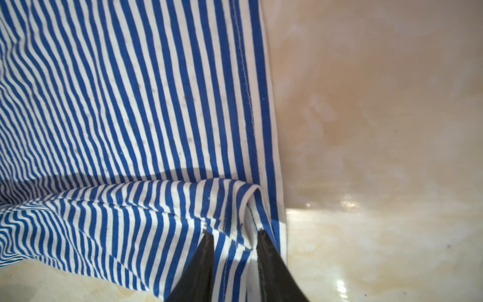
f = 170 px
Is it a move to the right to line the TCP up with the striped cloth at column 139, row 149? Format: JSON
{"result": false}
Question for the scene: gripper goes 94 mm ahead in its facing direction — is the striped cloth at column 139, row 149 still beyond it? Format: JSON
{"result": false}
